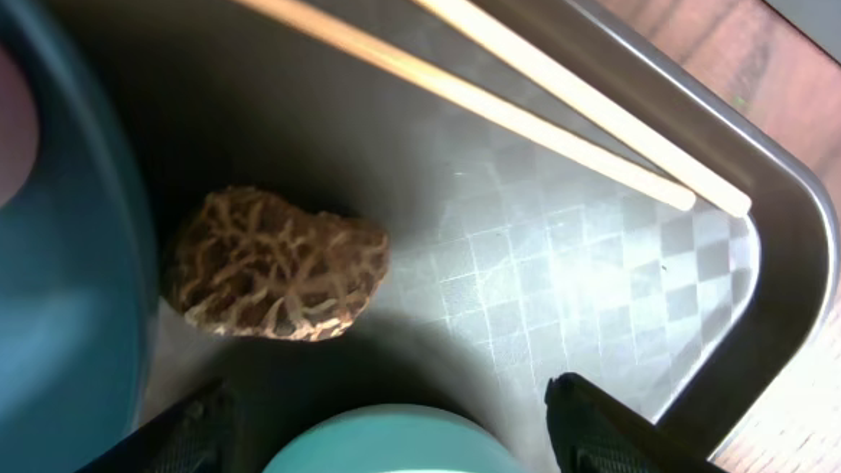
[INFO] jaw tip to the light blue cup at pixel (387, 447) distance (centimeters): 4
